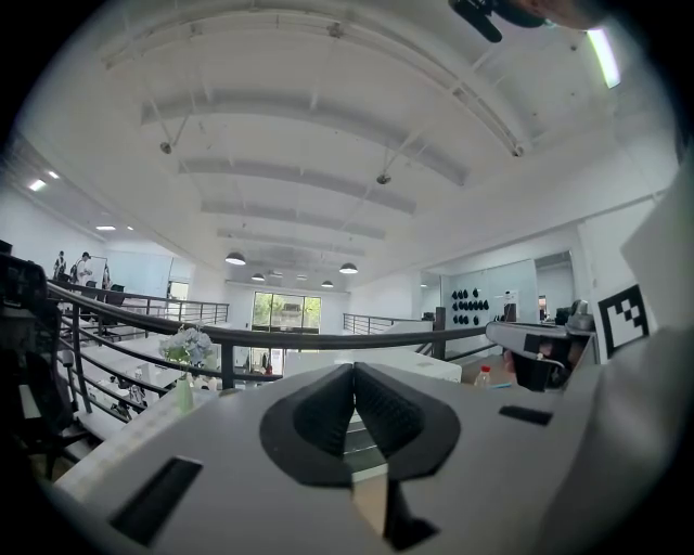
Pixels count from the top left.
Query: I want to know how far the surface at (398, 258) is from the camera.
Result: roughly 436.1 cm
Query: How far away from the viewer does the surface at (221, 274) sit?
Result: roughly 539.1 cm
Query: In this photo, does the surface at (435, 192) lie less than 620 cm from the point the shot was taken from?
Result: yes
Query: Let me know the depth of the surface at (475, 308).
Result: roughly 373.1 cm
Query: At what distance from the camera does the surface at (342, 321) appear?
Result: roughly 617.8 cm
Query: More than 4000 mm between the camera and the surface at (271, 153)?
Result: no
